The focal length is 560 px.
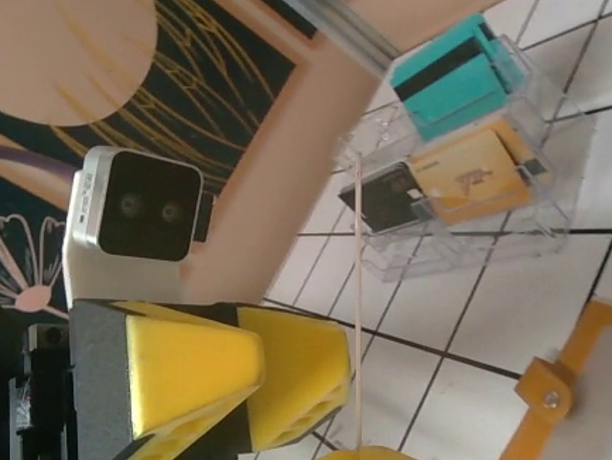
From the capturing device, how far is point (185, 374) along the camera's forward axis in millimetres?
154

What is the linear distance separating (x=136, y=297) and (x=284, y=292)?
1.608 ft

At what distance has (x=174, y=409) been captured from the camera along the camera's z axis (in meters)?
0.150

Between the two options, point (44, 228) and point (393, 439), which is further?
point (44, 228)

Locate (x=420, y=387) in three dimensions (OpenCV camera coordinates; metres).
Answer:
(0.082, 0.112, 0.388)

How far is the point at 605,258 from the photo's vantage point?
12.26 inches

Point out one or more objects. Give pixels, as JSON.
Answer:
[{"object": "clear plastic tray", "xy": [540, 218]}]

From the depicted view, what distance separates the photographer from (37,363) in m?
0.197

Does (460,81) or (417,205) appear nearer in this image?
(460,81)

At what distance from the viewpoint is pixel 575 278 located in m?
0.321

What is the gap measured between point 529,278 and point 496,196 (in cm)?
5.9

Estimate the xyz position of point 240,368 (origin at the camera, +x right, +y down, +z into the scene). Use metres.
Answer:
(-0.018, 0.039, 0.155)

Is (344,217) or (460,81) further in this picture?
(344,217)

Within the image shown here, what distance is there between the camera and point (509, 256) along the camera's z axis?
14.93 inches

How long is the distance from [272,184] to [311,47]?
216 mm

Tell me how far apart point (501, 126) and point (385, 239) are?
17.8cm

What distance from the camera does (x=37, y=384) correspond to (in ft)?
0.632

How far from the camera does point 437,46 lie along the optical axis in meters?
0.376
